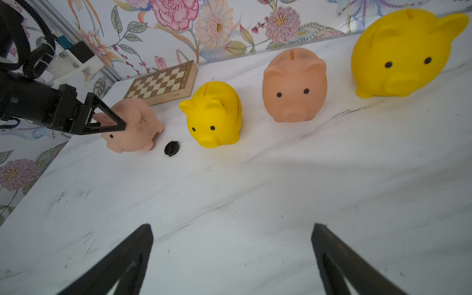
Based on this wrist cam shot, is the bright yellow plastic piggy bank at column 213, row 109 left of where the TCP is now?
yep

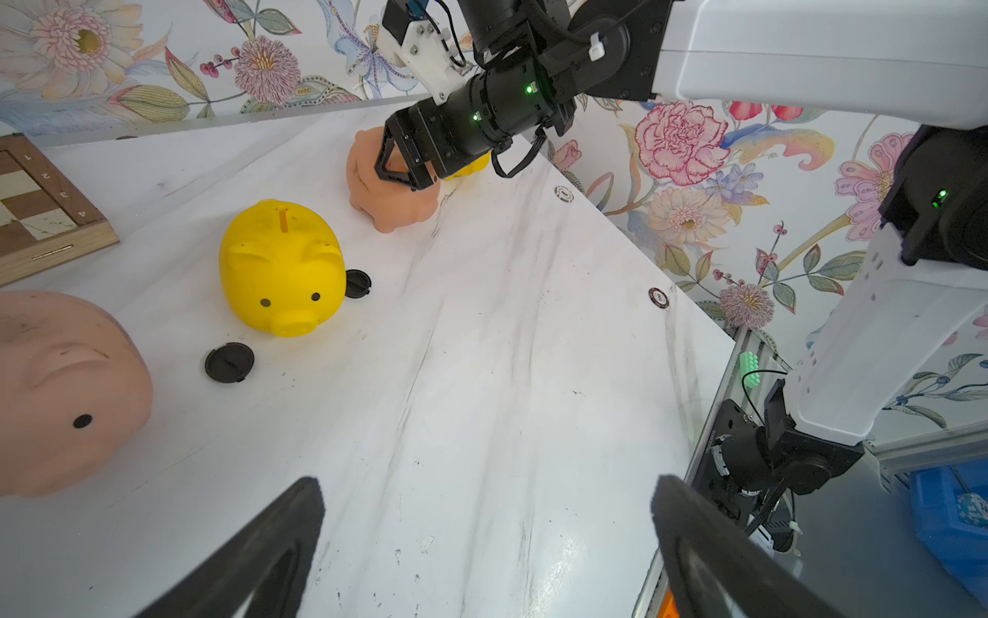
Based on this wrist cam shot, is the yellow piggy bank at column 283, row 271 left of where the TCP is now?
yep

